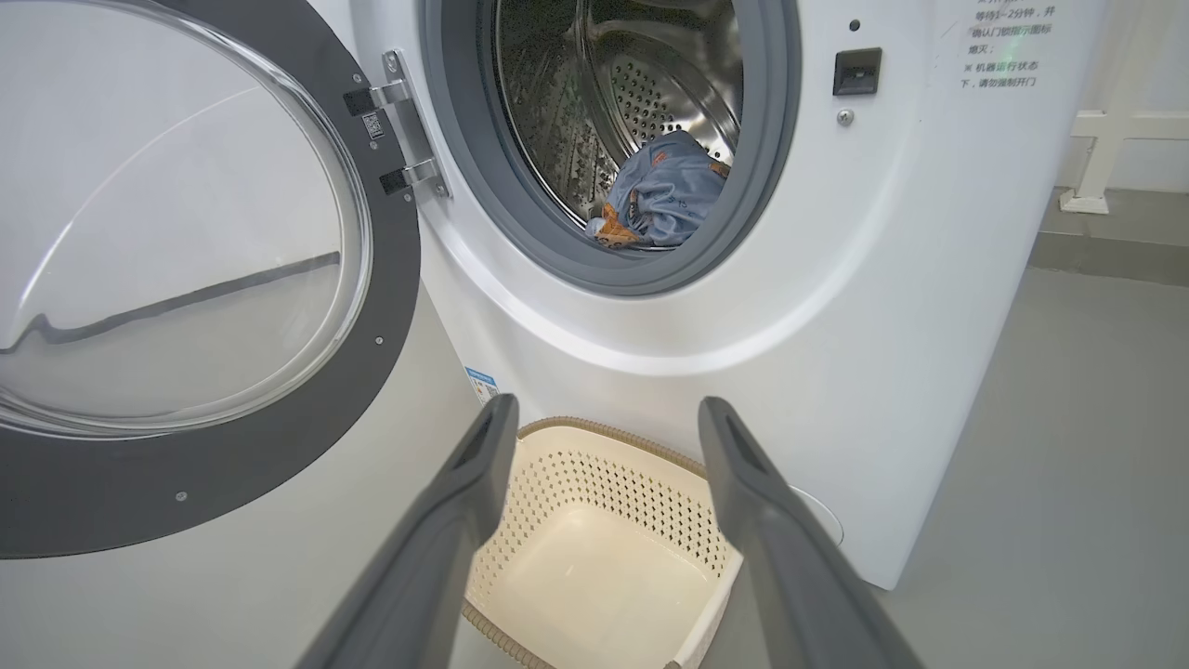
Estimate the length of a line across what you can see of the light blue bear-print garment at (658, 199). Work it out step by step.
True span ~ 12.8 cm
Opposite edges: (632, 244), (694, 141)
Apparent span = sqrt((694 - 632)**2 + (244 - 141)**2) = 120 px
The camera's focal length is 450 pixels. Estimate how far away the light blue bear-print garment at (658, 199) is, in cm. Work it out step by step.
Distance = focal length * true span / apparent span = 450 * 12.8 / 120 = 48.0 cm
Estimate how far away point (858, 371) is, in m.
0.30
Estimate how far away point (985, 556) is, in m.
0.41
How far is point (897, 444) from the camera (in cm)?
30.9
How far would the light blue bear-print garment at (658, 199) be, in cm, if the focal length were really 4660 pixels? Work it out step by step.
Distance = focal length * true span / apparent span = 4660 * 12.8 / 120 = 497.1 cm
